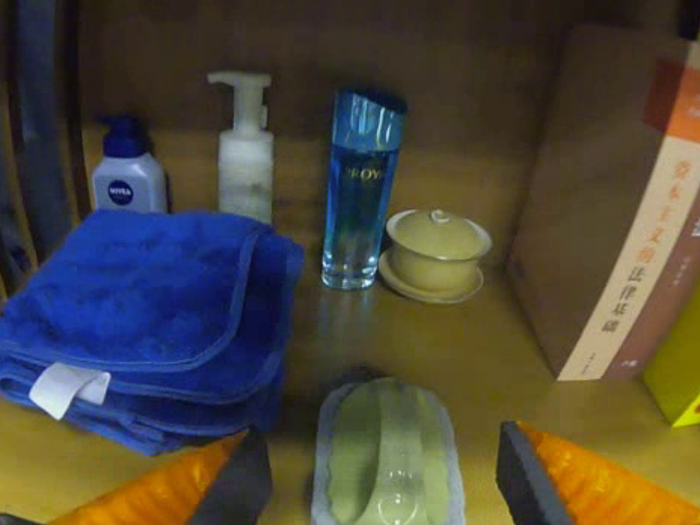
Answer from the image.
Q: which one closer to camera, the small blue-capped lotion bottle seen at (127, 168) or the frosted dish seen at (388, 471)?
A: frosted dish
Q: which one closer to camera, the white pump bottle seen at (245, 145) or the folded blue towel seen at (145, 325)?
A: folded blue towel
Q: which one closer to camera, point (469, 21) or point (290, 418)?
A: point (290, 418)
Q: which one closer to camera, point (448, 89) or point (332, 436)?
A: point (332, 436)
